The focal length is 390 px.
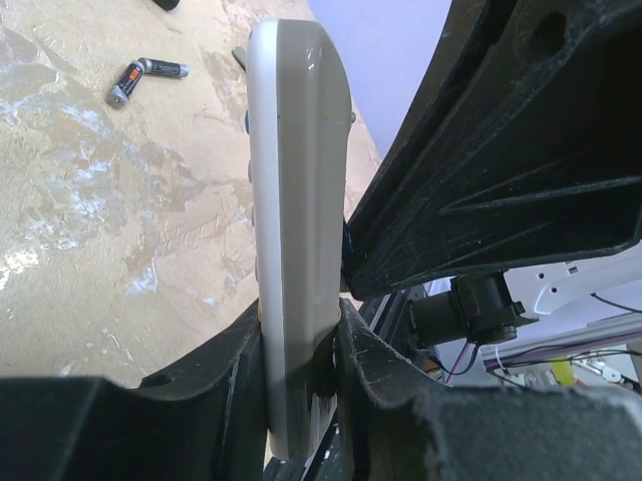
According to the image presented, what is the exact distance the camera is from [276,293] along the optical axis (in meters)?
0.095

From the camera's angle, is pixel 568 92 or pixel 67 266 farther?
pixel 67 266

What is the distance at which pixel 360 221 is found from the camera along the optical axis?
116 millimetres

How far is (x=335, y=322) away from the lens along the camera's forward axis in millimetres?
109

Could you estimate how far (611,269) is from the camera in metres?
0.365

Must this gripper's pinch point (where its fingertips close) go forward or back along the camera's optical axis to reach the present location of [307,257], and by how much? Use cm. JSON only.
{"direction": "back", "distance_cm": 5.7}

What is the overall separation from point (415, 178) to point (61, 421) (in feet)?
0.289

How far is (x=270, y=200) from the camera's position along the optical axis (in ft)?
0.279

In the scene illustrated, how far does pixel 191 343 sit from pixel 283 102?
194 millimetres

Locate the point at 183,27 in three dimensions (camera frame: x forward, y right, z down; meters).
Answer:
(0.333, -0.124, -0.186)

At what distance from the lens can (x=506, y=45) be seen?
0.082m

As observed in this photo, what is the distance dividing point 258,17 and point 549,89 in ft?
1.554

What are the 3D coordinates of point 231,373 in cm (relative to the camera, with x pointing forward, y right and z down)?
(8.0, -2.0, 2.6)

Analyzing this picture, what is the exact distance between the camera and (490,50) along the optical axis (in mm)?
88

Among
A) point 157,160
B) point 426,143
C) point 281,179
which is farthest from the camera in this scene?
point 157,160

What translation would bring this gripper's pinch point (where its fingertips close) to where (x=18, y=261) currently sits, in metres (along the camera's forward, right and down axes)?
(0.023, -0.128, -0.017)

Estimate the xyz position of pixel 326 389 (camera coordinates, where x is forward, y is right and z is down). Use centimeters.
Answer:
(11.5, 0.0, 4.3)

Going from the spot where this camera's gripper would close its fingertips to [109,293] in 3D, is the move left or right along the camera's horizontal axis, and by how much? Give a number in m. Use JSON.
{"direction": "left", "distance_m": 0.104}

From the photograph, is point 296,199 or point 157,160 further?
point 157,160

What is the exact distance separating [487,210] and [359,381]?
0.201 feet

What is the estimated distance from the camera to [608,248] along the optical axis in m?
0.105

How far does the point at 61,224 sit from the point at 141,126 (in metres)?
0.094

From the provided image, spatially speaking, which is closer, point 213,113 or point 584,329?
point 213,113

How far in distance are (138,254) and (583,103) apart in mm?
217

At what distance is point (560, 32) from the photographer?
73 mm

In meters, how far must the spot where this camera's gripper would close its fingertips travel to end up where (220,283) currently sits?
0.137

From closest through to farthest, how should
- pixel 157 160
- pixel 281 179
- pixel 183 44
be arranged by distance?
1. pixel 281 179
2. pixel 157 160
3. pixel 183 44
